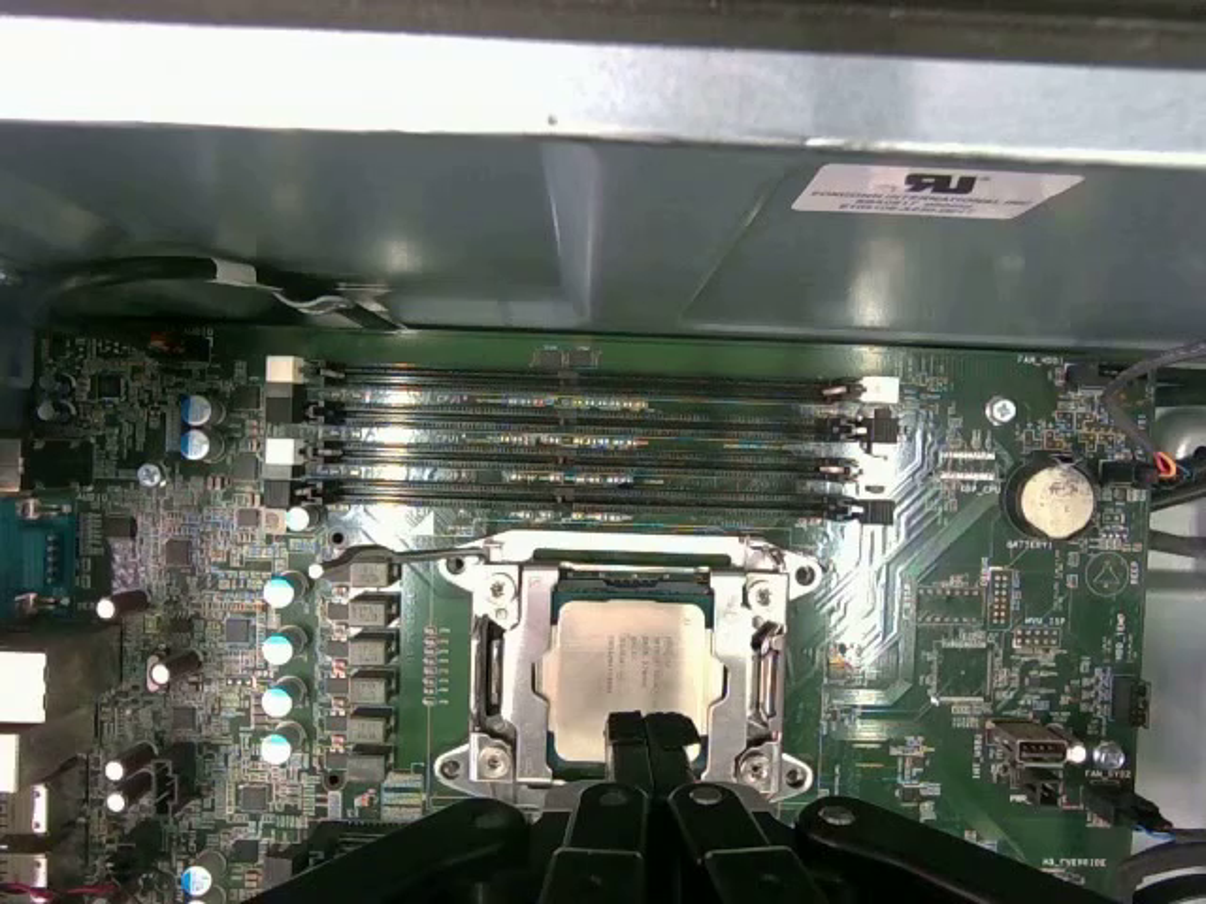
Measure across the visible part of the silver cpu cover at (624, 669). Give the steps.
Real span: about 8.3 cm
Edge pixels: (472, 667), (784, 672)
Span in pixels = sqrt((784 - 472)^2 + (672 - 667)^2) = 312 px
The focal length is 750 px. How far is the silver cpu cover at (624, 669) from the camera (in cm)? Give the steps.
Distance = focal length * real span / span in pixels = 750 * 8.3 / 312 = 20.0 cm
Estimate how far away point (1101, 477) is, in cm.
20.4
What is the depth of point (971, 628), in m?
0.204
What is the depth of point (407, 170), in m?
0.100
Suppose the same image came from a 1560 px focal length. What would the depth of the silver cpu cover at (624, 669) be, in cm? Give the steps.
Distance = focal length * real span / span in pixels = 1560 * 8.3 / 312 = 41.5 cm
